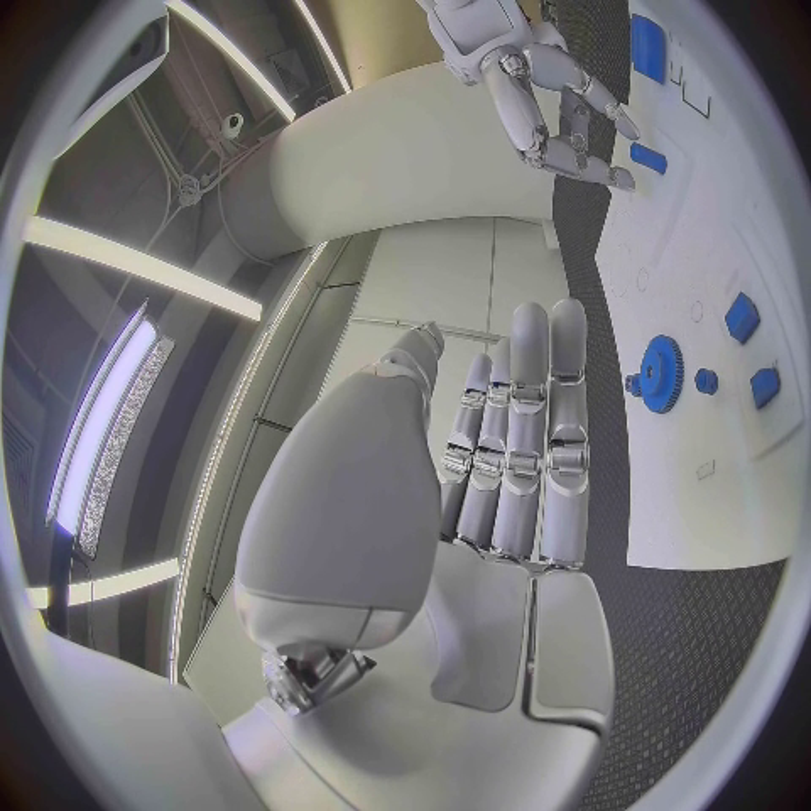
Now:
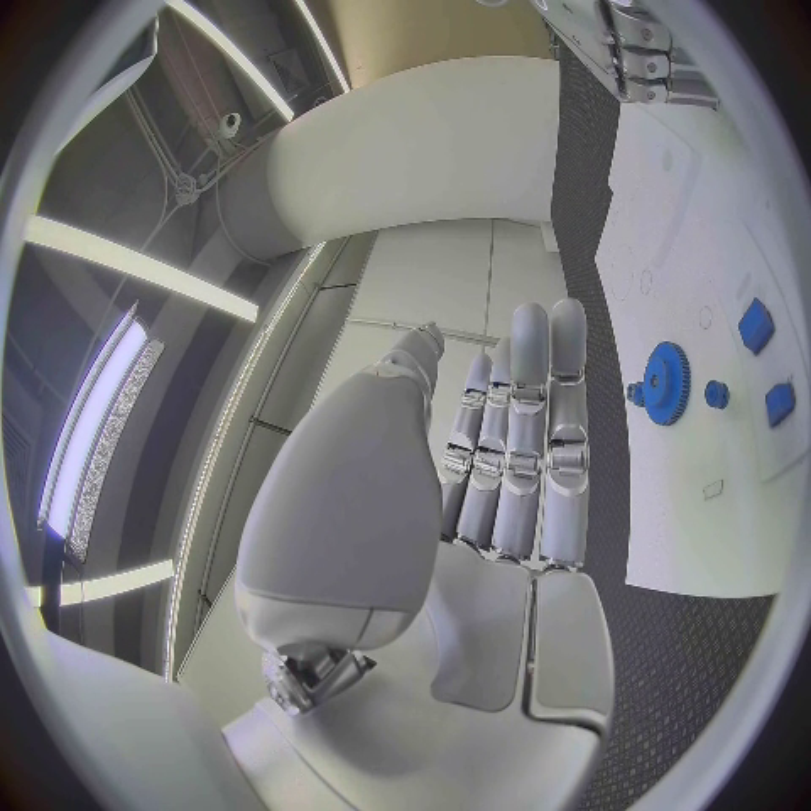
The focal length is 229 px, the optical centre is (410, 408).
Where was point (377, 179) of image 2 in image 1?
[380, 179]
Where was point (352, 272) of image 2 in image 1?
[354, 271]
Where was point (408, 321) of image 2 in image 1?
[411, 319]
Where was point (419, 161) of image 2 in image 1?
[422, 161]
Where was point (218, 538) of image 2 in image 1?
[223, 536]
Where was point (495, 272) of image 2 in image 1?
[497, 270]
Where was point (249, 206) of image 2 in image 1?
[252, 207]
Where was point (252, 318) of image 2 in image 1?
[256, 317]
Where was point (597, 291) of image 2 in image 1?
[596, 288]
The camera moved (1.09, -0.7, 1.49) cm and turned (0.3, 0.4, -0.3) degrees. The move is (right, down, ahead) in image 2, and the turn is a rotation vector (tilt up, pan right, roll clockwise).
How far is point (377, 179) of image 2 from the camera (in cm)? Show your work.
Match in image 1: (380, 179)
Lens distortion: small
Corrected for the turn = (380, 179) rotated by (-0.3, -0.4, 0.3) degrees = (380, 181)
Shift in x = 380 - 377 = 3 px, too small to triangulate
Depth by eye ≈ 105.6 cm
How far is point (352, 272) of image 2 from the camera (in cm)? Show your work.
Match in image 1: (354, 271)
Lens distortion: too large to triangulate
Depth by eye ≈ 202.8 cm
